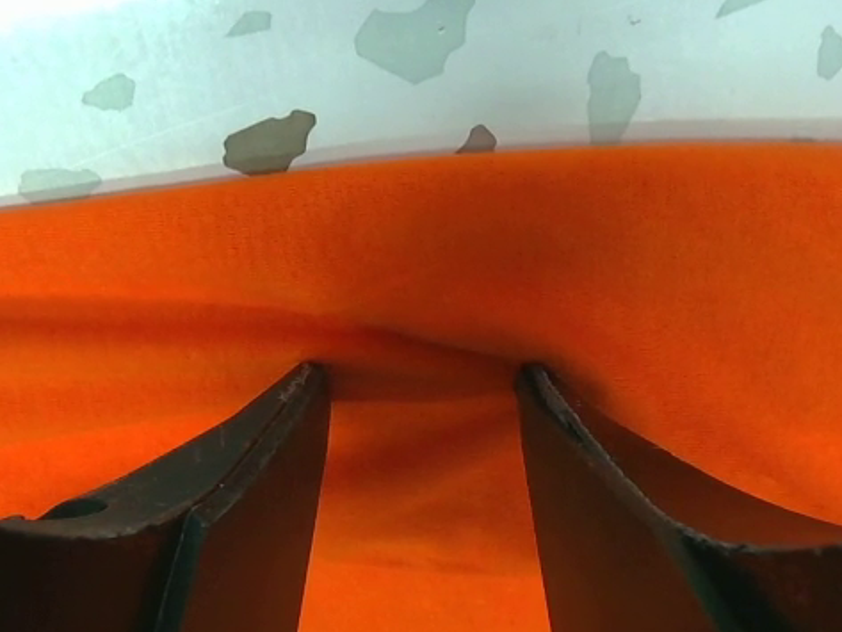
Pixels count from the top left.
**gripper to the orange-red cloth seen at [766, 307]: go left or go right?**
Easy: right.

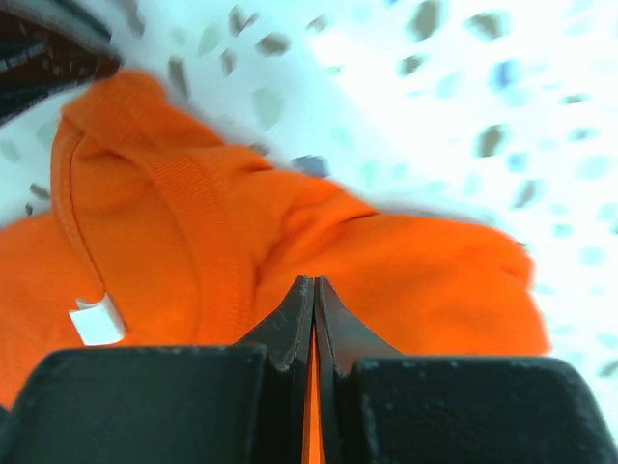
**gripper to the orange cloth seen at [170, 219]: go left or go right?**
Easy: left.

